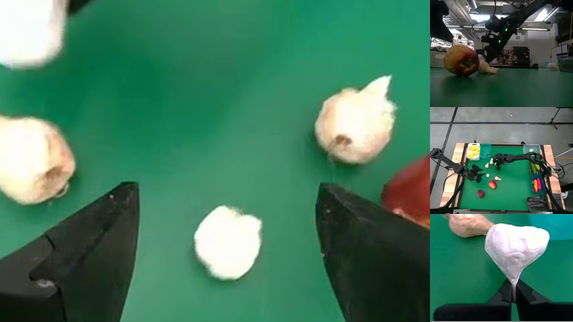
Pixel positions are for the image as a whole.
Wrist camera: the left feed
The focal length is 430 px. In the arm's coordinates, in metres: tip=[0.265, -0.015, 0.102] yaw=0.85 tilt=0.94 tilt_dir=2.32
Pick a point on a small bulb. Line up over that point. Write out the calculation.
Small bulb: at (227, 243)
Going straight down, the gripper lands at: (167, 299)
Gap right in the picture: about 0.025 m
Gap up in the picture: about 0.021 m
Picture right, in the arm's axes = (cos(yaw), sin(yaw)) = (cos(0.85), sin(0.85)) = (0.660, 0.751)
Picture up, in the arm's axes = (-sin(yaw), cos(yaw)) = (-0.751, 0.660)
Move = gap right * picture right + gap up * picture up = 0.025 * (0.660, 0.751) + 0.021 * (-0.751, 0.660) = (0.001, 0.033) m
New position = tip + move = (0.265, -0.015) + (0.001, 0.033) = (0.266, 0.018) m
Distance to move = sqrt(0.001^2 + 0.033^2) = 0.033 m
Lined up already (within 0.02 m)? 0.033 >= 0.02, so no
